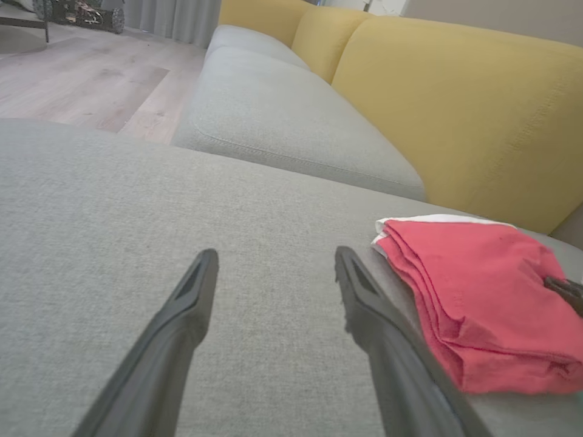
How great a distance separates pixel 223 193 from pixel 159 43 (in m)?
3.157

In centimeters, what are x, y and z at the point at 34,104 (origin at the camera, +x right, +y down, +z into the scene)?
(-100.0, -44.7, 108.7)

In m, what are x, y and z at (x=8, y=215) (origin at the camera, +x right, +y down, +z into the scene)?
(-0.204, -0.002, 0.197)

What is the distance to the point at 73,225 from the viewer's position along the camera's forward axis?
20.7 centimetres

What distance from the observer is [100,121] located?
1.138 metres

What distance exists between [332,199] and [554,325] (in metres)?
0.232

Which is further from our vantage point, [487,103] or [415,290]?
[487,103]

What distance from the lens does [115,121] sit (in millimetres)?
1196

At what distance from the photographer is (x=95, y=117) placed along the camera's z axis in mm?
1159

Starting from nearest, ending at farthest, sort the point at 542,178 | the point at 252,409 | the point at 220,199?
1. the point at 252,409
2. the point at 220,199
3. the point at 542,178

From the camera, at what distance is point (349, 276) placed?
0.092 metres

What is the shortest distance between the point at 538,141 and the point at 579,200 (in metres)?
0.235

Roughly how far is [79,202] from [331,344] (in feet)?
0.730

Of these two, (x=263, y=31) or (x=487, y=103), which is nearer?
(x=487, y=103)

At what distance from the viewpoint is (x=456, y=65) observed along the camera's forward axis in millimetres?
744

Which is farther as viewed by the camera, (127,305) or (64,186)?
(64,186)

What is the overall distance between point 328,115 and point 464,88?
0.311m

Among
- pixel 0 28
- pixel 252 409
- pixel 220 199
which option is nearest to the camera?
pixel 252 409

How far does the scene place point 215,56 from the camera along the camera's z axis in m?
1.127

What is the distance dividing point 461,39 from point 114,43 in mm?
2504

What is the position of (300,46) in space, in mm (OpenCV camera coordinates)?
(63, -1247, 2194)

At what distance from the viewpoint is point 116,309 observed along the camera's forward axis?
0.545 feet

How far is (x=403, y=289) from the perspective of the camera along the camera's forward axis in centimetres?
26.5
